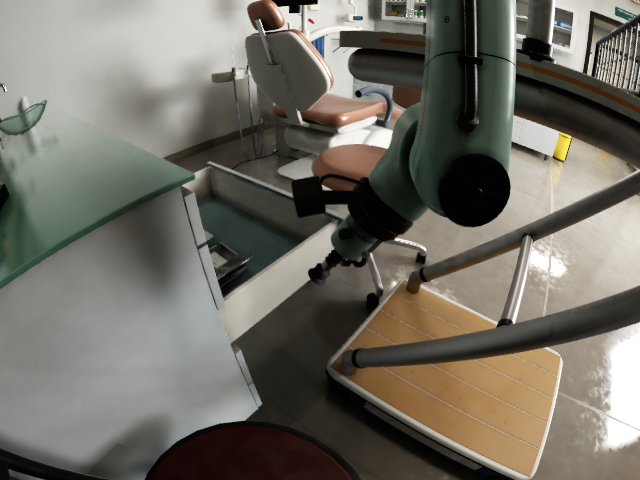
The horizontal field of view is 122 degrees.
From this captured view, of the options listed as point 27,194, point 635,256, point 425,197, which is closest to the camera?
point 425,197

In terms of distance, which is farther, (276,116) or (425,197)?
(276,116)

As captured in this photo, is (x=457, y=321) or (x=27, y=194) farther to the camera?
(x=457, y=321)

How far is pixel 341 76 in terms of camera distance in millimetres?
3862

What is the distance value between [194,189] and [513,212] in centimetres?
202.6

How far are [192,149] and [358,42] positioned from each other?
267.6 centimetres

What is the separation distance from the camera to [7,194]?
13.49 inches

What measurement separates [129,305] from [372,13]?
5.096 meters

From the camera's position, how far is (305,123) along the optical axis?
180.1 cm

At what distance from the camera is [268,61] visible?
1.473 metres

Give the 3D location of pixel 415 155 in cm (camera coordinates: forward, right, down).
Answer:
(19.6, 6.6, -5.9)

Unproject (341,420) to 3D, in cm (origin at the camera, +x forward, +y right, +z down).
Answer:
(82.1, 6.7, 56.5)

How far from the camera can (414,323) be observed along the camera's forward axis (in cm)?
96.1

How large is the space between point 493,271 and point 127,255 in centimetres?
154.6

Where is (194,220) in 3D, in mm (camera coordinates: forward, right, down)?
(386, -172, -27)

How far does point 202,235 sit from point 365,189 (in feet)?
0.833

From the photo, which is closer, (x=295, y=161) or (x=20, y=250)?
(x=20, y=250)

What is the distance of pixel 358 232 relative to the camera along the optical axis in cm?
29.3

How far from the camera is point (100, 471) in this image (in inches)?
13.78

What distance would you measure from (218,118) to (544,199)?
3.118 meters

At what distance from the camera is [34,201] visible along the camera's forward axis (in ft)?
1.042

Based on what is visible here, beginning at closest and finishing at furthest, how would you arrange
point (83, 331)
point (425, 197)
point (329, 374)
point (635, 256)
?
point (425, 197), point (83, 331), point (329, 374), point (635, 256)

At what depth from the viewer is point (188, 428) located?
0.536m
